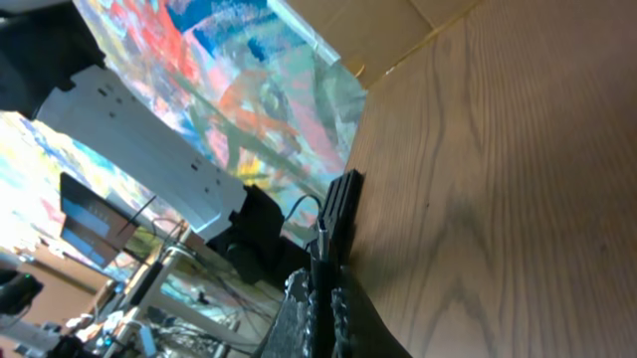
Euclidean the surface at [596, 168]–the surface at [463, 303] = 15.1 cm.
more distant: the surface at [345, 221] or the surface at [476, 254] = The surface at [345, 221].
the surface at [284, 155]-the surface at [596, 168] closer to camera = The surface at [596, 168].
